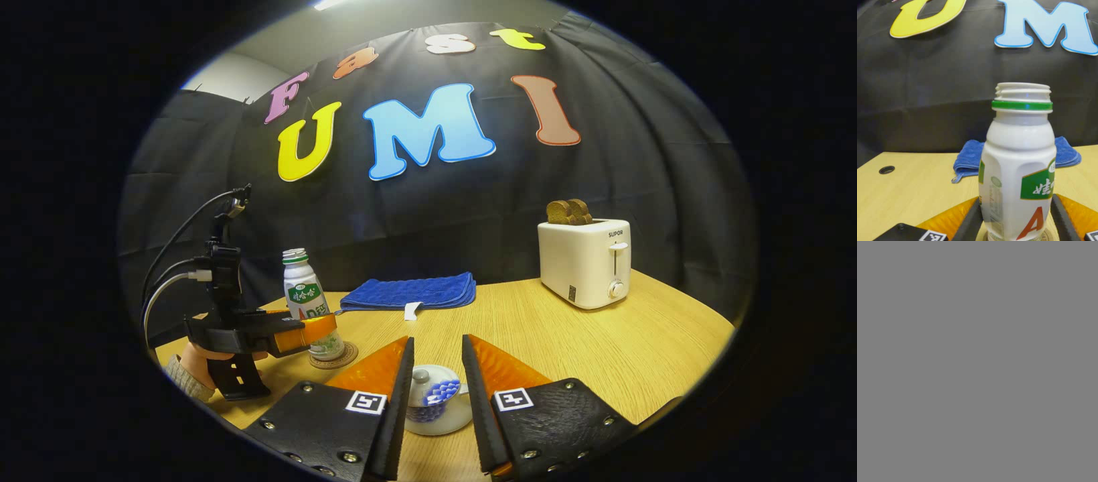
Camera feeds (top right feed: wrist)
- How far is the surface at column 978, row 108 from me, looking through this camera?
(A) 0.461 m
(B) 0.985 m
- (A) 0.461 m
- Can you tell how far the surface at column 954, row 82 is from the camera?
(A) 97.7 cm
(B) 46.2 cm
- (B) 46.2 cm
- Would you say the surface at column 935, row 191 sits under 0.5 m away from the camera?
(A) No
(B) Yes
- (B) Yes
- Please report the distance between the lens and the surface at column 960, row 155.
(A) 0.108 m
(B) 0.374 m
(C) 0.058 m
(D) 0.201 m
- (B) 0.374 m
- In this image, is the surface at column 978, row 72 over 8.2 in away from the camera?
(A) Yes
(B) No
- (A) Yes
